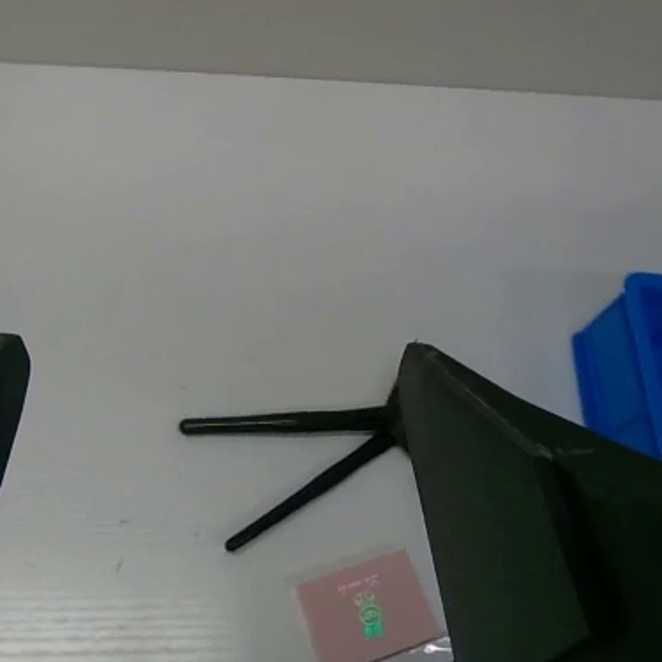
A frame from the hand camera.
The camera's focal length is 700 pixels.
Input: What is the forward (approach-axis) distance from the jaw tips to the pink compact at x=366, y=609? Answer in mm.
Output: 26mm
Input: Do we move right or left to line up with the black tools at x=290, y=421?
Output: right
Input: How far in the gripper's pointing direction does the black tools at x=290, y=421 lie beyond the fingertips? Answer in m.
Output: 0.138m
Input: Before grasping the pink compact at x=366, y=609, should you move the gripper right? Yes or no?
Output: yes
